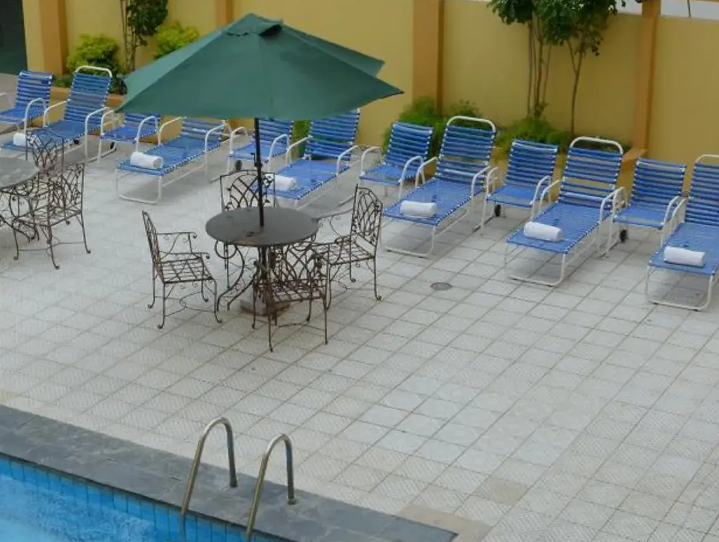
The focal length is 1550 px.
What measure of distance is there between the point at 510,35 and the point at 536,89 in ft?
2.16

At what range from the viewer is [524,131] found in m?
17.3

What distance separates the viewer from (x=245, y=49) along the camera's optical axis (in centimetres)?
1316

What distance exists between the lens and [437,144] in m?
17.5

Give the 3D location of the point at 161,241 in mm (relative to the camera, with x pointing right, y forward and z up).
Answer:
(-2032, 15898, 304)

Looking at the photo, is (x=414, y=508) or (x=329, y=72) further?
(x=329, y=72)

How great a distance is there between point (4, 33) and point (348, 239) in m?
8.84

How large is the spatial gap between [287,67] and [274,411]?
2.89m

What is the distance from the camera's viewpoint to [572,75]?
17.3 m

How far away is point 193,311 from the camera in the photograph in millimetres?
14454

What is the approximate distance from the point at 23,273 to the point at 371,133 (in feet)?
16.1

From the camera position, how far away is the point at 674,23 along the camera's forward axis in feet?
54.3

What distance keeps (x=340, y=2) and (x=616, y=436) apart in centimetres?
811

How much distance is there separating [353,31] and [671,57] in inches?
152

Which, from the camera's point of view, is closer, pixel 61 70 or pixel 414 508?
pixel 414 508

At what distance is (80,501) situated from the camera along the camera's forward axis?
1145cm

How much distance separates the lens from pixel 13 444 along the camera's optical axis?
39.1 feet

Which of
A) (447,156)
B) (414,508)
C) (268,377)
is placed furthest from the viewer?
(447,156)

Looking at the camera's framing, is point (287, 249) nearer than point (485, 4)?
Yes

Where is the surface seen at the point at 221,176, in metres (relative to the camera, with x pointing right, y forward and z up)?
(-1.51, 16.97, 1.02)

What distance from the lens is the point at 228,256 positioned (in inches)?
586

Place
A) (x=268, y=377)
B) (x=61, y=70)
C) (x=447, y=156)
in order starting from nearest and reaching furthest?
1. (x=268, y=377)
2. (x=447, y=156)
3. (x=61, y=70)

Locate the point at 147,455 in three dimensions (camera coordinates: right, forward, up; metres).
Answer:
(-1.61, 11.74, -1.40)
